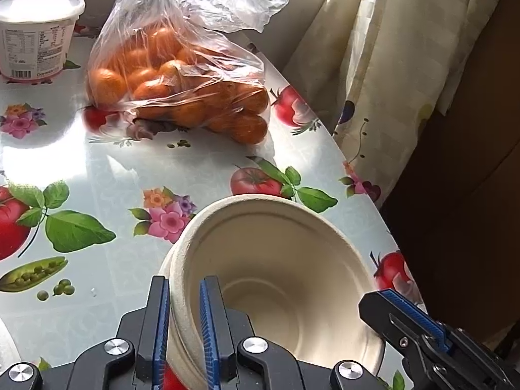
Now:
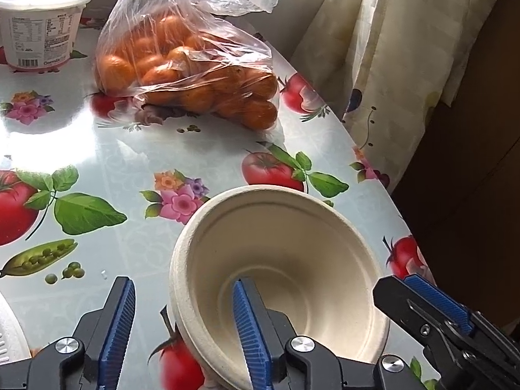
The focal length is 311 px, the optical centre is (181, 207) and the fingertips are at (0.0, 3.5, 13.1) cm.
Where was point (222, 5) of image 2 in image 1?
[215, 20]
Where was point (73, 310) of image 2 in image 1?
[64, 326]
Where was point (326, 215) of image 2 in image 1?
[319, 226]
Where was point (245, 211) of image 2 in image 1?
[239, 221]
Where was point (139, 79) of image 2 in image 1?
[130, 94]
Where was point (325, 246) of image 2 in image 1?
[319, 259]
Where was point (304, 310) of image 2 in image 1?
[296, 326]
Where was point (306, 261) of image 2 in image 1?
[298, 275]
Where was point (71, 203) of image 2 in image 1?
[62, 220]
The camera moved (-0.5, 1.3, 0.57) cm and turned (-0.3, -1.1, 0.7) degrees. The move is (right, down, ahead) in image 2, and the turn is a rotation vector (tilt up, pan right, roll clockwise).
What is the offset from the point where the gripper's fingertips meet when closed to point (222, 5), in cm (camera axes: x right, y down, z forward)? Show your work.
Match in image 1: (215, 20)
Lens distortion: too large to triangulate
Estimated depth ≈ 24.5 cm
Right of the camera ≈ 3.9 cm
Down from the camera ≈ -19.0 cm
Offset = (right, down, depth) - fingertips = (3.9, -19.0, 24.5) - (0.0, 3.5, 13.1) = (3.9, -22.5, 11.4) cm
Would the fingertips close on that exact spot? no
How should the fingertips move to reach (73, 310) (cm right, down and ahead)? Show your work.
Match in image 1: (64, 326)
Lens distortion: too large to triangulate
Estimated depth ≈ 17.4 cm
Right of the camera ≈ -6.6 cm
Down from the camera ≈ 6.3 cm
Offset = (right, down, depth) - fingertips = (-6.6, 6.3, 17.4) - (0.0, 3.5, 13.1) = (-6.6, 2.8, 4.3) cm
Would the fingertips close on that exact spot? no
